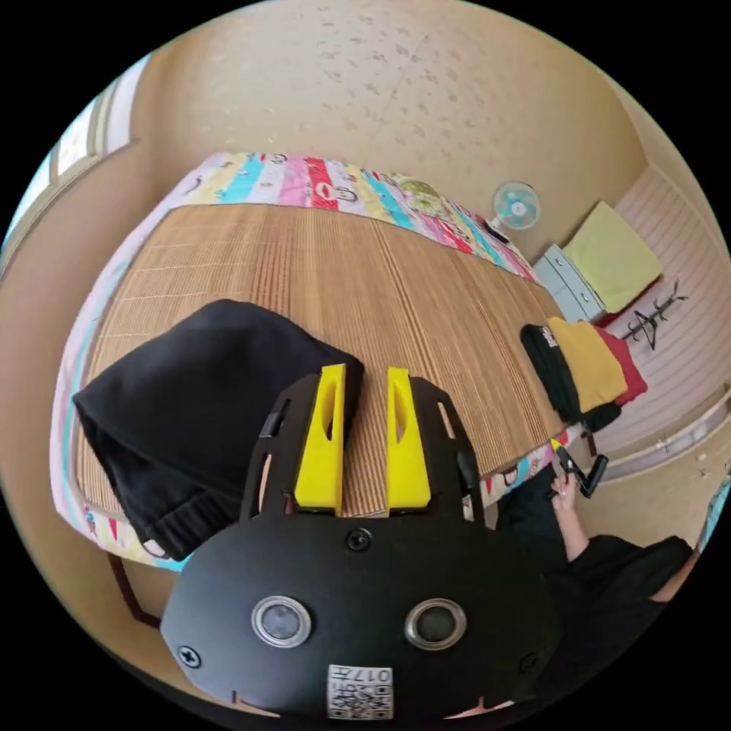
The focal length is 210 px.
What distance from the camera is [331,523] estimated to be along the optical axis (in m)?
0.049

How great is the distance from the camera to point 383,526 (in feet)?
0.159

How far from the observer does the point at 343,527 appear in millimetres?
48
